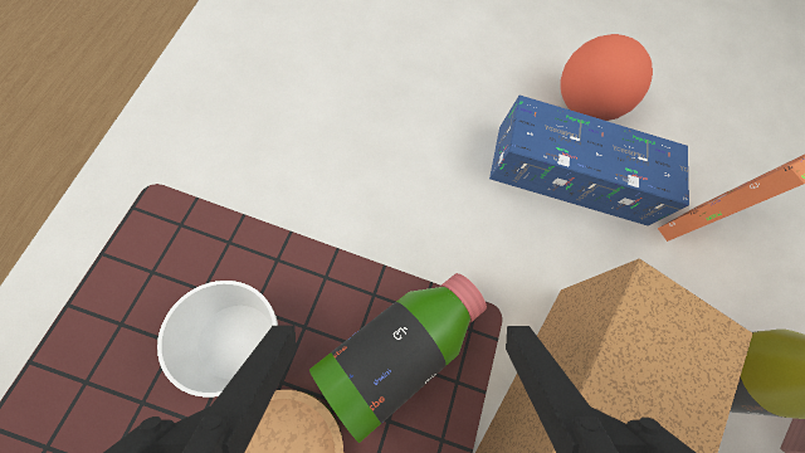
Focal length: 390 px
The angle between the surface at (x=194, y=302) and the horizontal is 83°.
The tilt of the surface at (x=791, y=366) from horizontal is 67°.
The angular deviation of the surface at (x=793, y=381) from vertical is 23°.
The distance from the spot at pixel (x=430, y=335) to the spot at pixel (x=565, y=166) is 15.6 cm.
